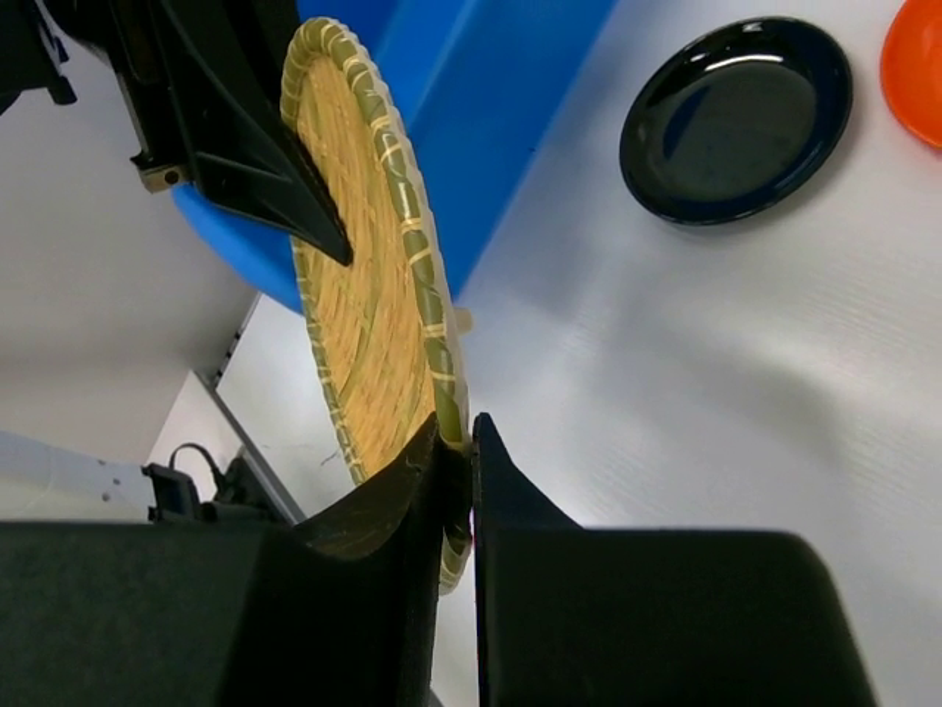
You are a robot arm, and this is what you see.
If the camera pans steadily, which direction, left or right, makes the orange plate at (910, 62) drop out of view soonest? Left.
Seen through the back of a slide of this image, which side holds the orange plate at (910, 62), left or right? Left.
